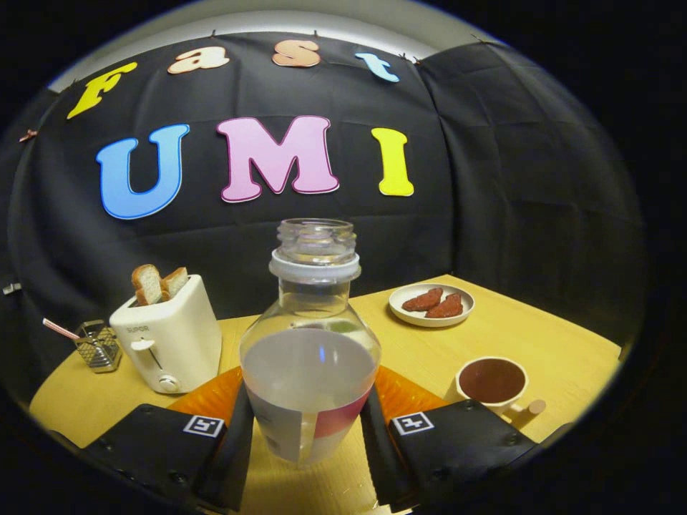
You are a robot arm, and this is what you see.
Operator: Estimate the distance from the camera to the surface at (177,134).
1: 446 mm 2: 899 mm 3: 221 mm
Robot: 1
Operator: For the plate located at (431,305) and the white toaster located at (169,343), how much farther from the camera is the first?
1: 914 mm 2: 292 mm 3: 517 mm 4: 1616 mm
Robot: 2
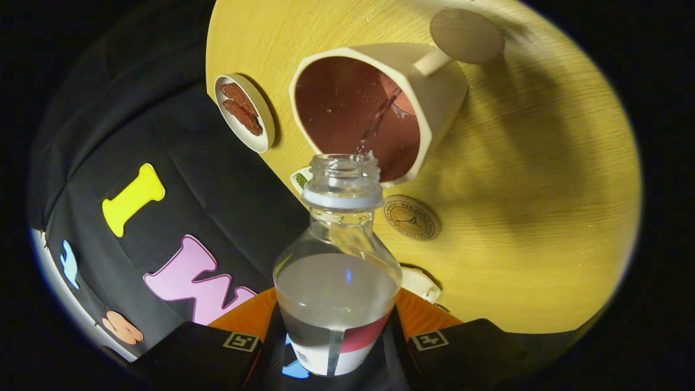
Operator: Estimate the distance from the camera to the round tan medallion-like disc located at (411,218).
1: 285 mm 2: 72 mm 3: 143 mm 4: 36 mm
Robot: 1
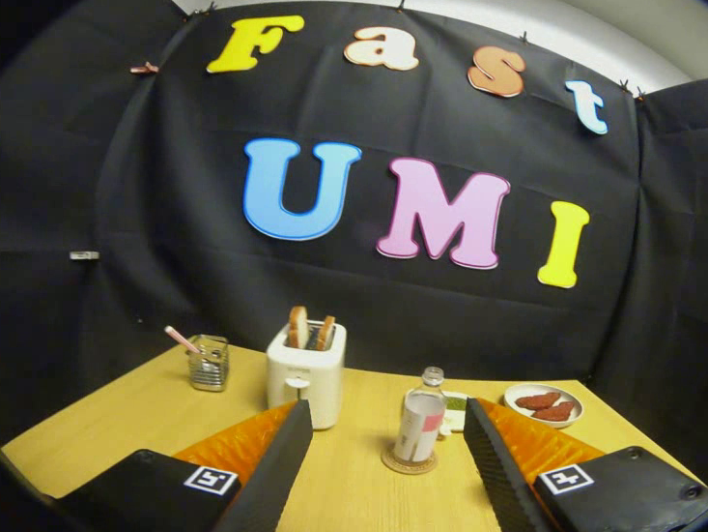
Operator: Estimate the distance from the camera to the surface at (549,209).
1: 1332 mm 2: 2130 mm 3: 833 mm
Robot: 3
